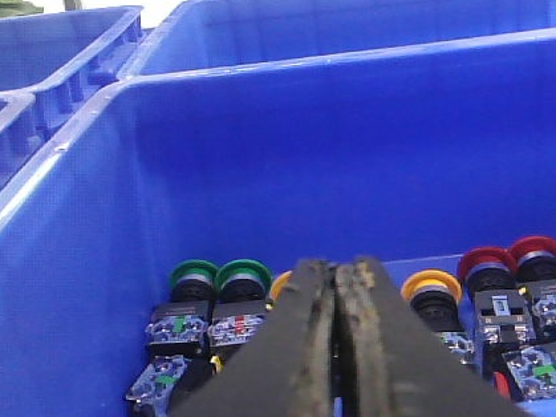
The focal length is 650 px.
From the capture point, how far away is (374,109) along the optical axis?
422mm

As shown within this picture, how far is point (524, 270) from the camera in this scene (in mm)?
406

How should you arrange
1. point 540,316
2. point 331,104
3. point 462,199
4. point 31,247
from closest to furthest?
point 31,247 → point 540,316 → point 331,104 → point 462,199

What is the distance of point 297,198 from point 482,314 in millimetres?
147

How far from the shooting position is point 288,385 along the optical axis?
2.98 inches

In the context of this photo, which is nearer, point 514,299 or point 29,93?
point 514,299

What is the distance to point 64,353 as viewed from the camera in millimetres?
301

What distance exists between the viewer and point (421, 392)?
0.237 ft

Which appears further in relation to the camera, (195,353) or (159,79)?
(159,79)

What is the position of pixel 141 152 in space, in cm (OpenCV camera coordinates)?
(-8.8, -3.7, 43.0)

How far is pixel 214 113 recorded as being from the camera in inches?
16.79

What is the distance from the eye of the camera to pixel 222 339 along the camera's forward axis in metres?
0.389

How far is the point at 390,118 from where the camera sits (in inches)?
16.70

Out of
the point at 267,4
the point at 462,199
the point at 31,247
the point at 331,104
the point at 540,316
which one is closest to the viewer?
the point at 31,247

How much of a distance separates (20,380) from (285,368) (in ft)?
0.694

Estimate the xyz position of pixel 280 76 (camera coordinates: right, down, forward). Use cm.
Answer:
(0.1, -8.5, 41.4)

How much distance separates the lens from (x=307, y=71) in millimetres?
412

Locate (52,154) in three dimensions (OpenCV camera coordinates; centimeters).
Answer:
(-10.8, -2.6, 32.4)

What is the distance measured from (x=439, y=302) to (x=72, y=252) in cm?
20.9

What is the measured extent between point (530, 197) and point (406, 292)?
119 millimetres

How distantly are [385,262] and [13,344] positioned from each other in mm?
279

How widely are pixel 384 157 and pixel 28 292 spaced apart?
0.245 meters

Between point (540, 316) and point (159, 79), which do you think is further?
point (159, 79)
